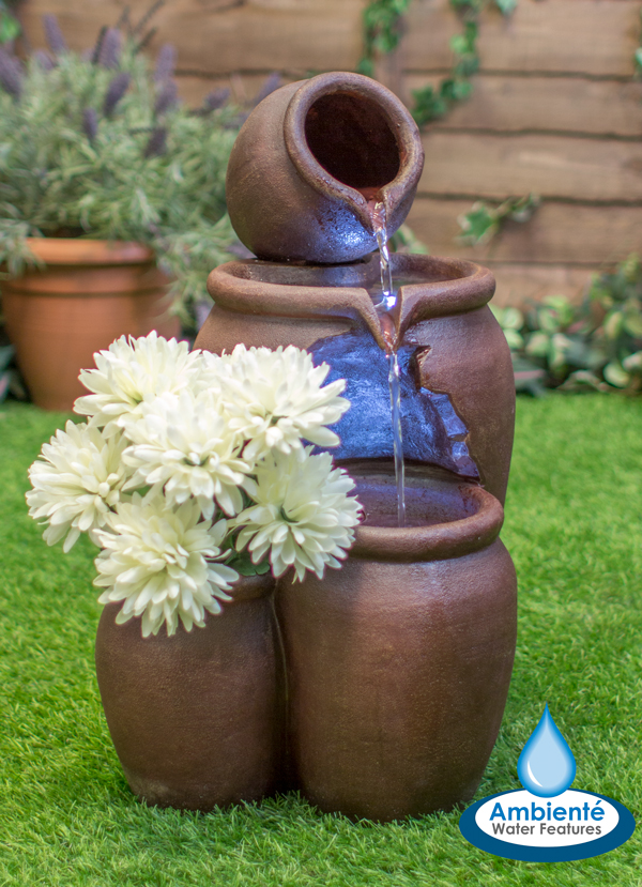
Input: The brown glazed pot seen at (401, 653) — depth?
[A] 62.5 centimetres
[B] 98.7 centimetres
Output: [B]
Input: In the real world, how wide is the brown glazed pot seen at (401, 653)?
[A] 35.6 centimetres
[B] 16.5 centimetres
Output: [B]
